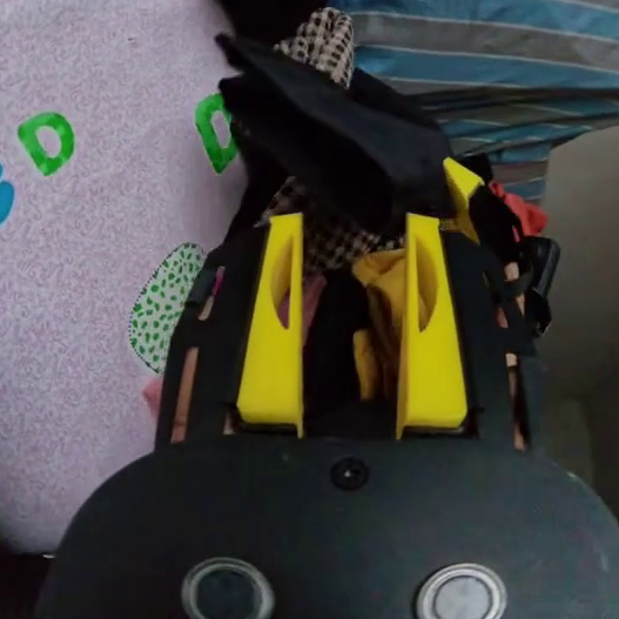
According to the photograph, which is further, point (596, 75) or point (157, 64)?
point (596, 75)

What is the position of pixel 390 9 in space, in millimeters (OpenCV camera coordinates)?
(106, -394, 307)

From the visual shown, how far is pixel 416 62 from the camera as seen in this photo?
0.374 metres

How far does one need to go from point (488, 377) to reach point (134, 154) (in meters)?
0.203

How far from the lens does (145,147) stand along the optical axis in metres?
0.171

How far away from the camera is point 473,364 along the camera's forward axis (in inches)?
2.82

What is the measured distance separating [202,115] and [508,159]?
1.854ft

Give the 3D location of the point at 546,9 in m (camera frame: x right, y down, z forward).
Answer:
(0.324, -0.381, 0.238)

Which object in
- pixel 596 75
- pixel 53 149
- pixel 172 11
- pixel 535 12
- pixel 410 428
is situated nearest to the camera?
pixel 410 428

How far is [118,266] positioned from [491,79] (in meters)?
0.541

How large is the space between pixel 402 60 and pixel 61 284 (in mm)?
498

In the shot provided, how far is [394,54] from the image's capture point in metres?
0.369

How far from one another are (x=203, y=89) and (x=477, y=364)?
25.4cm

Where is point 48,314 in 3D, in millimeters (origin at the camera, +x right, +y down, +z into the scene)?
(-126, 10, 134)

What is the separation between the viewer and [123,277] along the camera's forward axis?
0.177m

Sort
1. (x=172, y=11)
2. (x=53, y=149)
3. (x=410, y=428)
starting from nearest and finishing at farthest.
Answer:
(x=410, y=428)
(x=53, y=149)
(x=172, y=11)

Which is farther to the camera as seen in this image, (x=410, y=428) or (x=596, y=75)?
(x=596, y=75)

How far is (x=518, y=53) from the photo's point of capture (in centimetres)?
31.4

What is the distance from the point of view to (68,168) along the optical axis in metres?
0.129

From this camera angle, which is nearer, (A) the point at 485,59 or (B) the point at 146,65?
(B) the point at 146,65

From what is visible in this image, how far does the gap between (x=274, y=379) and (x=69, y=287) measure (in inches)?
5.30

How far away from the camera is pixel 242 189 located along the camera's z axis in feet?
0.919

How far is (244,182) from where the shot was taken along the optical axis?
28.2cm
